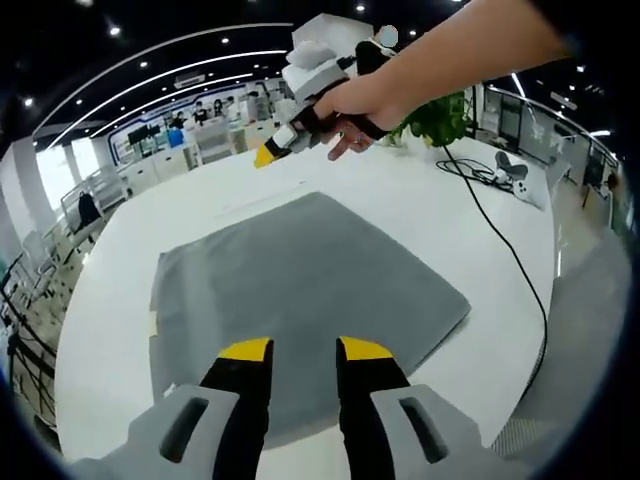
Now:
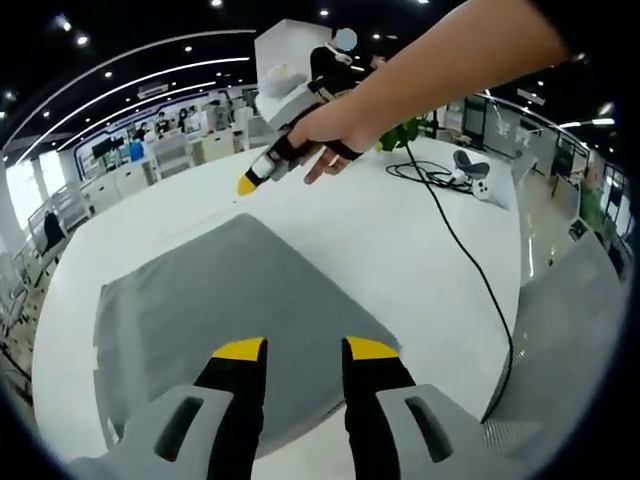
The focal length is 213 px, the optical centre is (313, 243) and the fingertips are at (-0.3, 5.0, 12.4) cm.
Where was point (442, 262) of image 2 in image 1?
[483, 255]
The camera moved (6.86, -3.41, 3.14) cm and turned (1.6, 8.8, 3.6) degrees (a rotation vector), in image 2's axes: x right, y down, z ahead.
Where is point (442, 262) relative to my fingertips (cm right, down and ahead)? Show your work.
In image 1: (483, 255)
Lens distortion: too large to triangulate
Estimated depth ≈ 28.9 cm
Right of the camera ≈ 20.2 cm
Down from the camera ≈ 2.9 cm
From the fingertips = (right, down, depth) - fingertips = (20.2, 2.9, 28.9) - (-0.3, 5.0, 12.4) = (20.5, -2.1, 16.5) cm
Would the fingertips close on that exact spot? no
